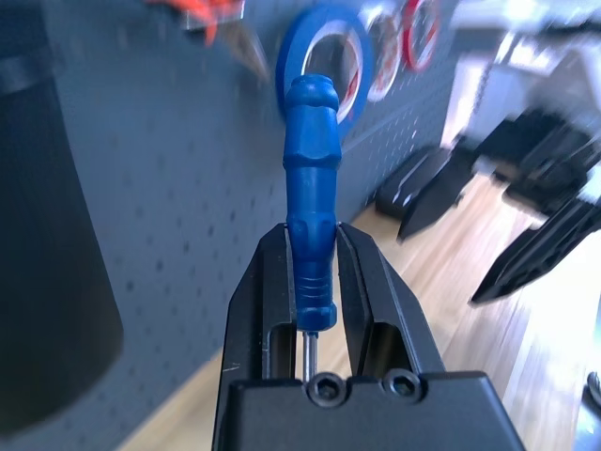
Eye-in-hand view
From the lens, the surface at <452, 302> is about 16.1 inches away.
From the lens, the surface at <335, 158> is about 5.0 inches away.
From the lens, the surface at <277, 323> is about 3.2 inches away.
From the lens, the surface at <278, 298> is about 3.5 inches away.
